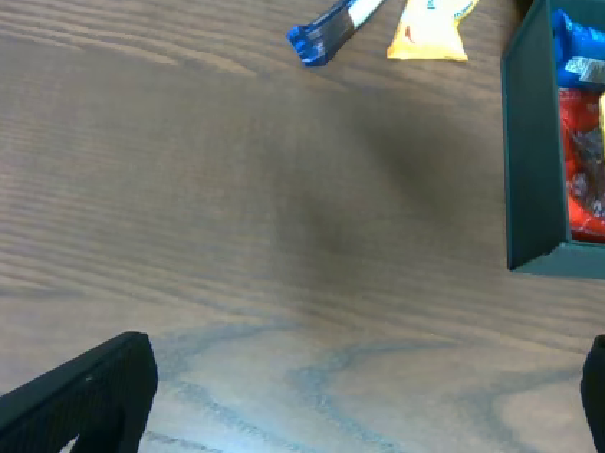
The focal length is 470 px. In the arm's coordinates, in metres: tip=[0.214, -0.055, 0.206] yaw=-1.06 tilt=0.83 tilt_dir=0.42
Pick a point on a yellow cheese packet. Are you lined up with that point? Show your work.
Yellow cheese packet: pixel (427, 38)
Going straight down, the gripper lands at: (327, 369)
Gap right in the image ≈ 0.067 m
Gap up in the image ≈ 0.243 m
Image right, in the arm's axes = (cos(yaw), sin(yaw)) = (cos(-1.06), sin(-1.06)) = (0.489, -0.872)
Image up, in the arm's axes = (-sin(yaw), cos(yaw)) = (0.872, 0.489)
Move = gap right × image right + gap up × image up = 0.067 × (0.489, -0.872) + 0.243 × (0.872, 0.489) = (0.245, 0.060) m
Target = tip + move = (0.214, -0.055) + (0.245, 0.060) = (0.459, 0.005) m
Length of the move = √(0.245² + 0.060²) = 0.252 m
Lined up (within 0.02 m)? 0.252 ≥ 0.02, so no
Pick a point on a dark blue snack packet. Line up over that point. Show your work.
Dark blue snack packet: pixel (315, 38)
Going straight down, the gripper lands at: (327, 369)
Gap right in the image ≈ -0.019 m
Gap up in the image ≈ 0.236 m
Image right, in the arm's axes = (cos(yaw), sin(yaw)) = (cos(-1.06), sin(-1.06)) = (0.489, -0.872)
Image up, in the arm's axes = (-sin(yaw), cos(yaw)) = (0.872, 0.489)
Move = gap right × image right + gap up × image up = -0.019 × (0.489, -0.872) + 0.236 × (0.872, 0.489) = (0.197, 0.132) m
Target = tip + move = (0.214, -0.055) + (0.197, 0.132) = (0.411, 0.077) m
Length of the move = √(0.197² + 0.132²) = 0.237 m
Lined up to begin with (within 0.02 m)? 0.237 ≥ 0.02, so no
